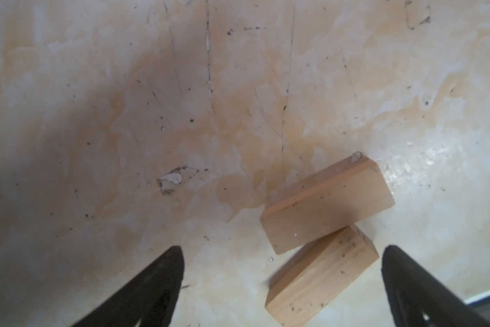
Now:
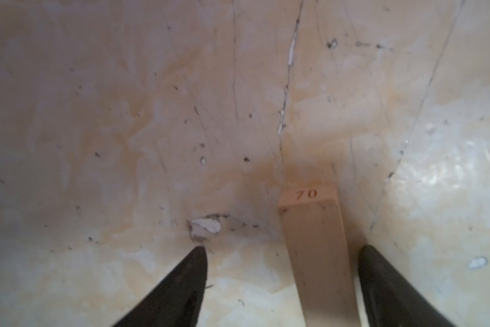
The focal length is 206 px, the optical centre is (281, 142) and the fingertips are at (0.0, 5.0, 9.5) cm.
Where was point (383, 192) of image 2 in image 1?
[283, 121]
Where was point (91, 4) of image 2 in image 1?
[79, 39]
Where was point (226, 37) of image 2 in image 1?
[166, 41]
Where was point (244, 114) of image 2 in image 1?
[185, 88]
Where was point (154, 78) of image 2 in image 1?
[124, 78]
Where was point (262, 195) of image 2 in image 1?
[206, 144]
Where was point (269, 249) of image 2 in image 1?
[219, 186]
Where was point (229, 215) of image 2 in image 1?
[186, 166]
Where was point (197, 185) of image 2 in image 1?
[161, 148]
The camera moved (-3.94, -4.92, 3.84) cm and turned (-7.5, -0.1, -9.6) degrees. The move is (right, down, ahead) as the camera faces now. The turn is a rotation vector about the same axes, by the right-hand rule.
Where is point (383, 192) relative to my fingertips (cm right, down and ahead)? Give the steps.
In image 1: (283, 121)
Lens distortion: small
Corrected for the turn = (283, 121) rotated by (7.5, 0.1, 9.6) degrees = (289, 94)
Parallax in y = 94 − 192 = -98 px
Pixels from centre = 94 − 142 = -48 px
Depth = (focal length × move down − pixels from centre × move ahead) / parallax = (206 × (-4.92) − (-48) × 3.84) / (-98) = (-1013.52 − (-184.32)) / (-98) = -829.2 / (-98) = 8.5 cm
Right of the camera = (x − centre x) × depth / focal length = (383 − 281) × 8.5 / 206 = 4.2 cm
Down from the camera = (y − centre y) × depth / focal length = (192 − 142) × 8.5 / 206 = 2.1 cm
From the fingertips = (right, down, depth) − fingertips = (4.2, 2.1, 8.5) − (0.0, 5.0, 9.5) = (4.2, -2.9, -1.0) cm
Between the fingers? no
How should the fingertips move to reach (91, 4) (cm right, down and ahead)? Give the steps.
In image 1: (79, 39)
Lens distortion: small
Corrected for the turn = (79, 39) rotated by (7.5, 0.1, 9.6) degrees = (85, -34)
Parallax in y = -34 − 4 = -38 px
Pixels from centre = -34 − 142 = -176 px
Depth = (focal length × move down − pixels from centre × move ahead) / parallax = (206 × (-4.92) − (-176) × 3.84) / (-38) = (-1013.52 − (-675.84)) / (-38) = -337.68 / (-38) = 8.9 cm
Right of the camera ≈ -8.3 cm
Down from the camera ≈ -5.6 cm
From the fingertips = (right, down, depth) − fingertips = (-8.3, -5.6, 8.9) − (0.0, 5.0, 9.5) = (-8.3, -10.6, -0.6) cm
Between the fingers? no
